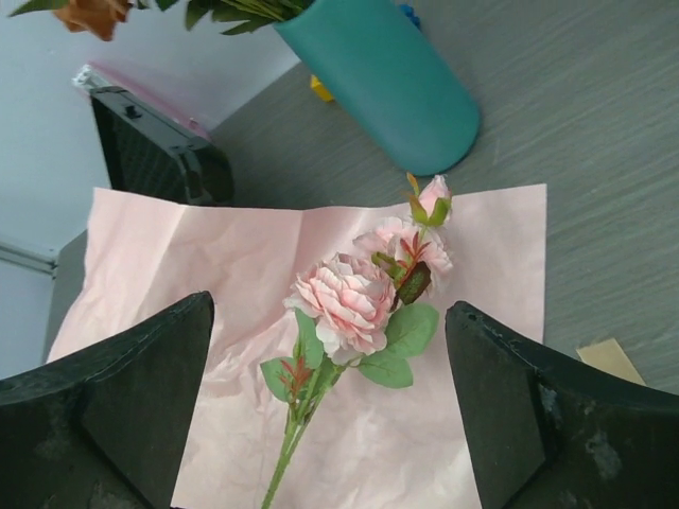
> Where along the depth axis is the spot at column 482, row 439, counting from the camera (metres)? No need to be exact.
0.11m.
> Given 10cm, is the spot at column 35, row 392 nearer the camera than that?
Yes.
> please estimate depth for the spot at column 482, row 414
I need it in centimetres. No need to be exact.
Looks like 11cm.
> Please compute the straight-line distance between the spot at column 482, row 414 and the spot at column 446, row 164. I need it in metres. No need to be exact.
Around 0.36m, point to point.
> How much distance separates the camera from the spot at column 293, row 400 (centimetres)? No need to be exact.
About 32cm from the camera.
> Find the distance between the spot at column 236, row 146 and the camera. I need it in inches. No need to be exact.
Maybe 28in.
